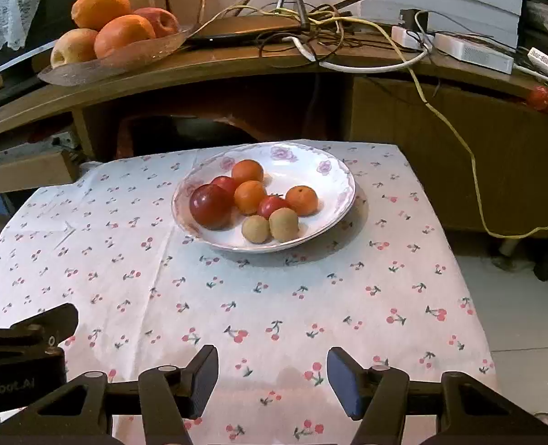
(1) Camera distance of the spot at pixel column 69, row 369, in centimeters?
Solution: 22.6
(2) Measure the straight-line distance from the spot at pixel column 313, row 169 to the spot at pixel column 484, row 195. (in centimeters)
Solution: 30.7
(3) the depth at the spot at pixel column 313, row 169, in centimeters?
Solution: 37.2
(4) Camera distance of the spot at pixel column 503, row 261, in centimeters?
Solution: 63.0
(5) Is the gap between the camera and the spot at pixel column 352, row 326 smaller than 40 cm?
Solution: yep
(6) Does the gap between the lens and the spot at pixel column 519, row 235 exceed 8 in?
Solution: yep
